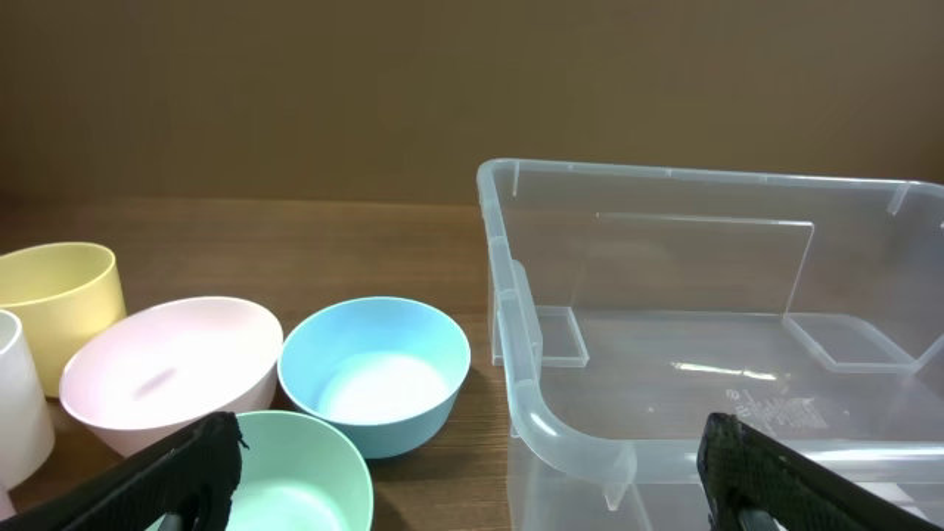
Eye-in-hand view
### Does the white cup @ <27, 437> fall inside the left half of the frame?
yes

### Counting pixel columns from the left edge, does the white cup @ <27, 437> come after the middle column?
no

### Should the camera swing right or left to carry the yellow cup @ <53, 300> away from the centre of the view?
right

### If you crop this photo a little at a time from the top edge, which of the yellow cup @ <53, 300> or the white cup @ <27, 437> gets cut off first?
the yellow cup

